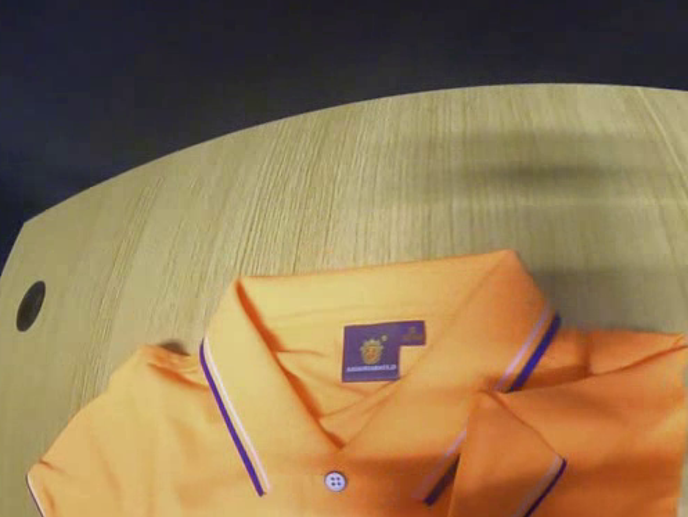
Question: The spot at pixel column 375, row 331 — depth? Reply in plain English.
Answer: The distance between the lens and the spot at pixel column 375, row 331 is 8.4 in.

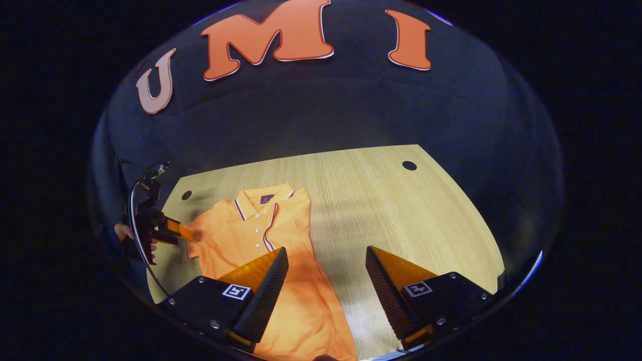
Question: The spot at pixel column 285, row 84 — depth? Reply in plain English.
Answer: The distance between the lens and the spot at pixel column 285, row 84 is 13.5 in.

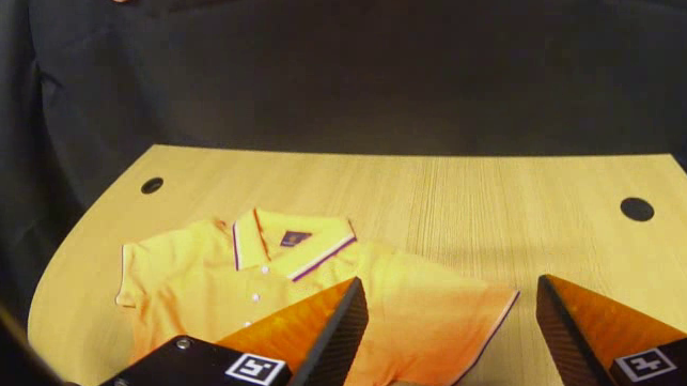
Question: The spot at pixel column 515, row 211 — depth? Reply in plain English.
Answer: The distance between the lens and the spot at pixel column 515, row 211 is 15.8 in.

